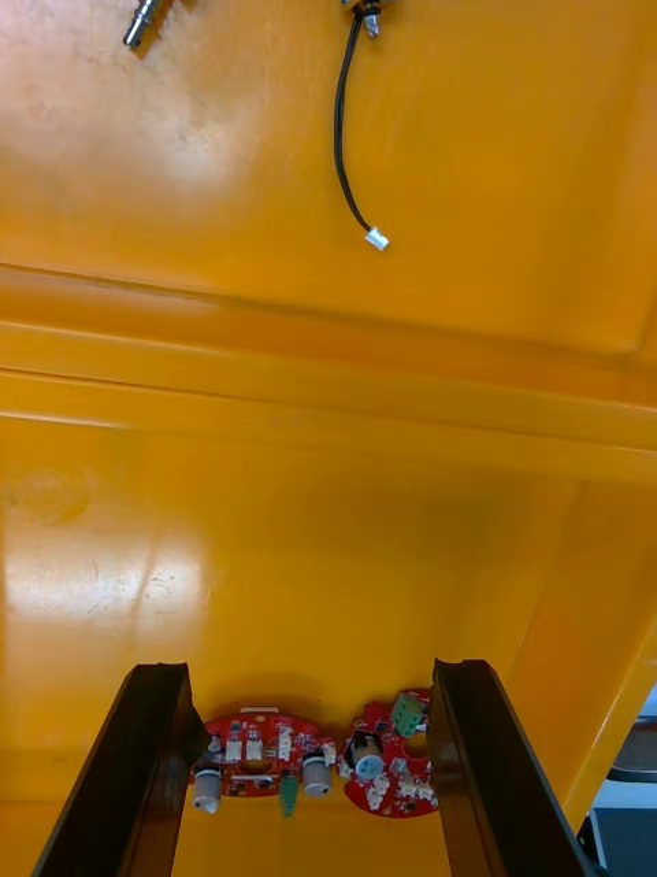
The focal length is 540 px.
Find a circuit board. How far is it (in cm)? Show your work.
Location: (403, 784)
Endpoints: (341, 776), (412, 754)
Apparent size = √((412 - 341)² + (776 - 754)²) = 74 px
Physical size ≈ 4.4 cm
Depth = focal length × physical size / apparent size = 540 × 4.4 / 74 = 32.1 cm
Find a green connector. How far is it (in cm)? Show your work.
Location: (407, 714)
Endpoints: (397, 732), (414, 697)
Apparent size = √((414 - 397)² + (732 - 697)²) = 39 px
Physical size ≈ 2.1 cm
Depth = focal length × physical size / apparent size = 540 × 2.1 / 39 = 29.1 cm
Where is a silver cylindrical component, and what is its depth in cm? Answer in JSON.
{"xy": [205, 787], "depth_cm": 29.1}
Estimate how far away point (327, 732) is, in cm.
31.1
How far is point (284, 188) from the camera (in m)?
0.205
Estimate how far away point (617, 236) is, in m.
0.223
